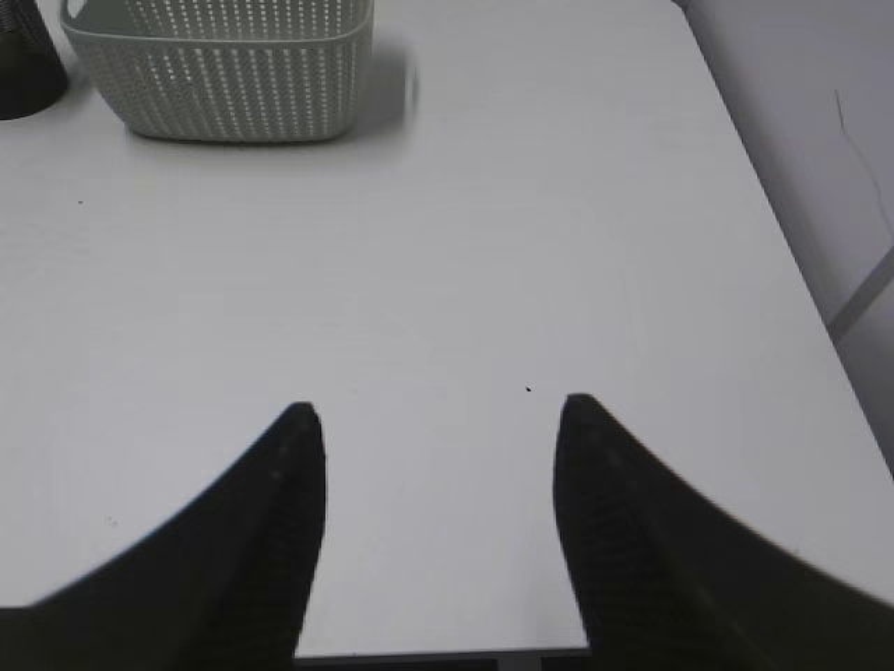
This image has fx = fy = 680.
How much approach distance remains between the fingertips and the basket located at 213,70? 37.3 cm
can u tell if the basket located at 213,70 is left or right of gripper left
